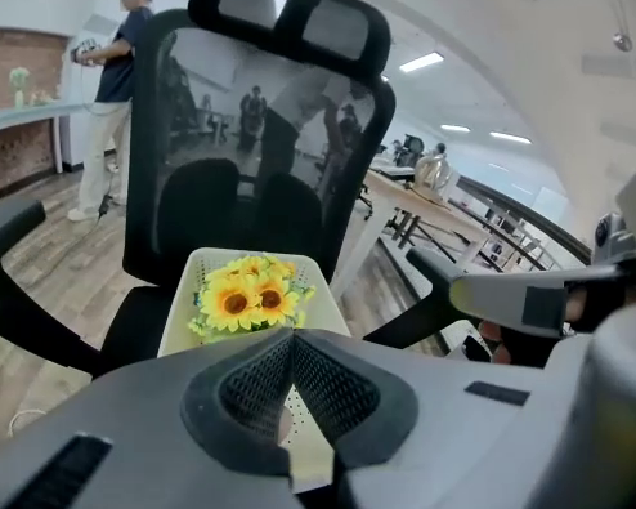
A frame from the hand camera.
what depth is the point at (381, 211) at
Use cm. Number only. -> 78.1
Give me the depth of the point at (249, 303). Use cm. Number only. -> 26.8
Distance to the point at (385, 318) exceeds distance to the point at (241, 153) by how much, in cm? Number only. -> 95.2
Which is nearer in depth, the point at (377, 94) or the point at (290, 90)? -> point at (290, 90)
